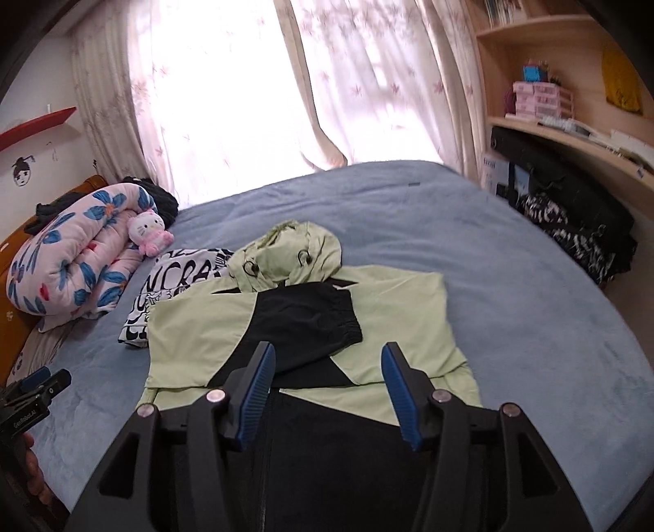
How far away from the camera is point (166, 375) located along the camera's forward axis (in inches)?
14.07

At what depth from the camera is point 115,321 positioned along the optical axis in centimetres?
55.6

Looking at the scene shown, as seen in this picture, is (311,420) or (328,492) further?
(311,420)

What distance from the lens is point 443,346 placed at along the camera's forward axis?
0.321 metres

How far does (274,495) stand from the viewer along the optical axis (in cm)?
20.2

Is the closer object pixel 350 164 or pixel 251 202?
pixel 251 202

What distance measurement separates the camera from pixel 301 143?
1094 millimetres

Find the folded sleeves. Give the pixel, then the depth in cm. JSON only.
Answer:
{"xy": [303, 319], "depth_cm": 40.4}

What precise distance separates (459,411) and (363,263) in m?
0.472

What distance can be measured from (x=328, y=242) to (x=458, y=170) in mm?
944

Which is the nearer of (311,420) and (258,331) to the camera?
(311,420)

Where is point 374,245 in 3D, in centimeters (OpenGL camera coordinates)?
(11.0, 8.7, -58.2)

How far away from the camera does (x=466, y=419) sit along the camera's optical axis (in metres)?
0.061

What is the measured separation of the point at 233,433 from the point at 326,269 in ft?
1.486

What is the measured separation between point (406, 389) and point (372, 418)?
0.233m

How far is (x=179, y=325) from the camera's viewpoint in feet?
1.389

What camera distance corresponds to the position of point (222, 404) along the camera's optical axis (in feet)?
0.237

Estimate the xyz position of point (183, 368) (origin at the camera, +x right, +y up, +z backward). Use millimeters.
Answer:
(-253, -152, -369)
